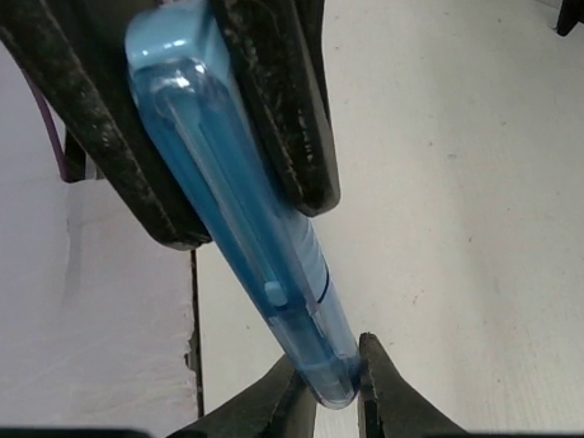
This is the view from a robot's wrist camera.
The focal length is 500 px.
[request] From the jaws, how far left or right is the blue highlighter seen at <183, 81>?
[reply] left: 1.3cm
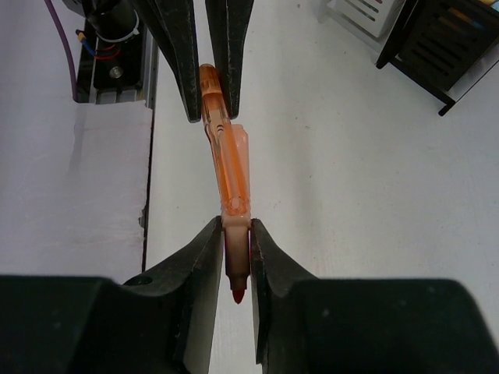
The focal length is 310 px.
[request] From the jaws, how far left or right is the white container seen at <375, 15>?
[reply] right: 15.8cm
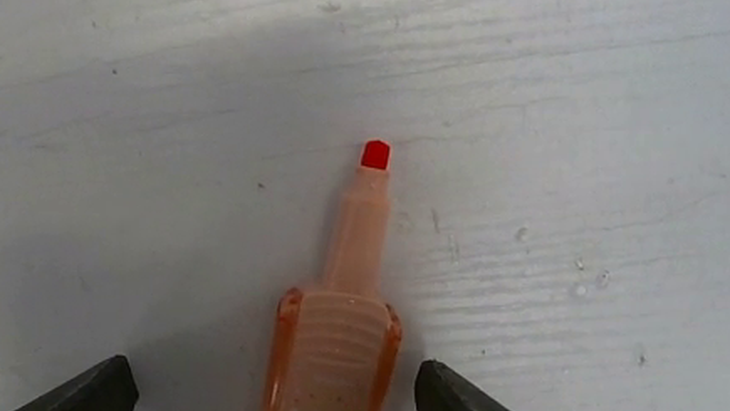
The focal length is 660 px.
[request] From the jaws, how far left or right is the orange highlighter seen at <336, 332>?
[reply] right: 1.4cm
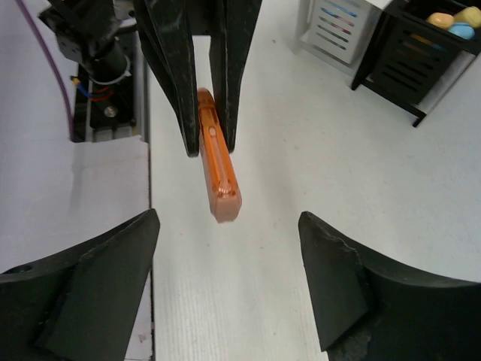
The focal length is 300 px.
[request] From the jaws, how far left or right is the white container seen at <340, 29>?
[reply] right: 13.6cm
